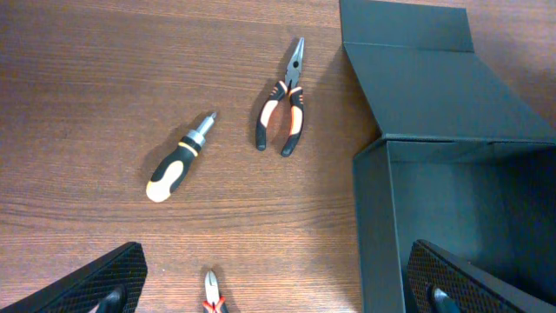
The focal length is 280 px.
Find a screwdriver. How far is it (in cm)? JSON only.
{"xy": [170, 172], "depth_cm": 29.1}
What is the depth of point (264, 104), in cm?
33.6
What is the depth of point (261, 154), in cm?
33.9
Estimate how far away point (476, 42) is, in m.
0.421
